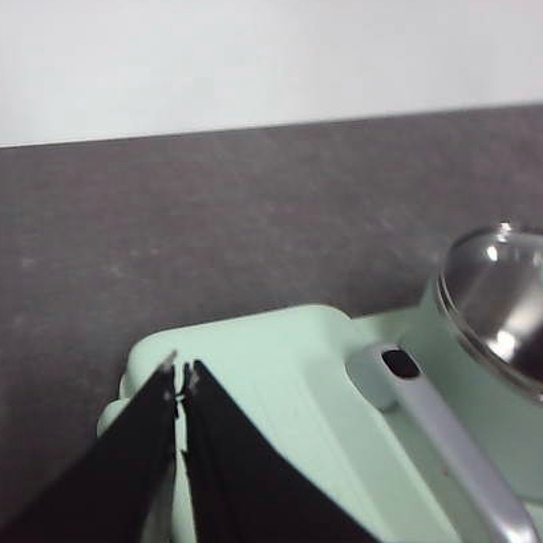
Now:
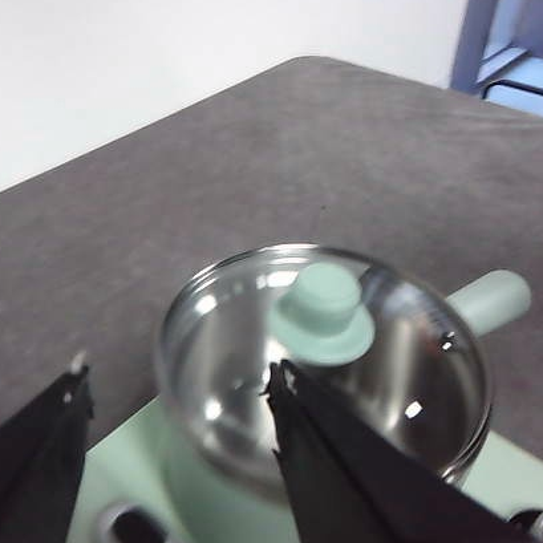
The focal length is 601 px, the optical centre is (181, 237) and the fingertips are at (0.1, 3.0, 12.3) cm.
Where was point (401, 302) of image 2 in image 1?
out of view
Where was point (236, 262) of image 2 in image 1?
[527, 233]
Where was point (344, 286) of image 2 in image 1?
out of view
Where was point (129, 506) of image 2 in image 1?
[394, 348]
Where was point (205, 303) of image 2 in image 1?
[491, 251]
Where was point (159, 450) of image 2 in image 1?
[400, 333]
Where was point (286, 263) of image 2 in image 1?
out of view
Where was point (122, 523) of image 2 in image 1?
[392, 354]
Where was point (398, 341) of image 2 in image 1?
out of view
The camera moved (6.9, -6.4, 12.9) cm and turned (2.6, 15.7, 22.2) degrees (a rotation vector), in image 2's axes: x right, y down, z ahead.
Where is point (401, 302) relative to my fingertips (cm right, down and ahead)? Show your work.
Same point in image 1: out of view, so can't triangulate
Estimated depth ~ 34.0 cm
Right of the camera = (x - centre x) * depth / focal length = (401 - 181) * 34.0 / 601 = 12.4 cm
Down from the camera = (y - centre y) * depth / focal length = (302 - 237) * 34.0 / 601 = 3.7 cm
From the fingertips = (right, down, depth) - fingertips = (12.4, 3.7, 34.0) - (0.1, 3.0, 12.3) = (12.3, 0.7, 21.7) cm
If I closed now, would that point be between the fingertips? no
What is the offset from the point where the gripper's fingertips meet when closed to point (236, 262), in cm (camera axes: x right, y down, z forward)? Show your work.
Same point in image 1: (527, 233)
Lens distortion: small
With the camera's turn undone = (527, 233) rotated by (-2.6, -15.7, -22.2) degrees = (318, 172)
Disparity in y = 172 - 262 = -90 px
Pixels from centre = 172 - 237 = -65 px
Depth = (focal length * move down - pixels from centre * move ahead) / disparity = (601 * (-6.4) - (-65) * 12.9) / (-90) = (-3846.4 - (-838.5)) / (-90) = -3007.9 / (-90) = 33.4 cm
Right of the camera = (x - centre x) * depth / focal length = (236 - 181) * 33.4 / 601 = 3.1 cm
Down from the camera = (y - centre y) * depth / focal length = (262 - 237) * 33.4 / 601 = 1.4 cm
From the fingertips = (right, down, depth) - fingertips = (3.1, 1.4, 33.4) - (0.1, 3.0, 12.3) = (3.0, -1.6, 21.1) cm
If I closed now, would that point be between the fingertips? no
